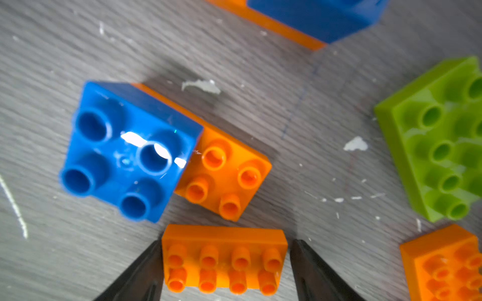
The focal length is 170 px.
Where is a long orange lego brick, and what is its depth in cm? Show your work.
Position in the image: (211, 257)
Edge pixels: (162, 257), (283, 263)
Span in pixels = sqrt((283 - 162)**2 + (263 - 257)**2) = 121 px
True span ~ 6.0 cm
Distance = focal length * true span / span in pixels = 170 * 6.0 / 121 = 8.4 cm
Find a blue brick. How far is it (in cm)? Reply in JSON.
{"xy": [134, 139], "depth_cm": 4.8}
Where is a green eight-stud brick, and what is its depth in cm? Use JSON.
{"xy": [429, 117], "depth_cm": 6.3}
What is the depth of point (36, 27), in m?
0.06
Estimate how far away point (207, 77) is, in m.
0.07
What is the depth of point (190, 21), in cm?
6.1
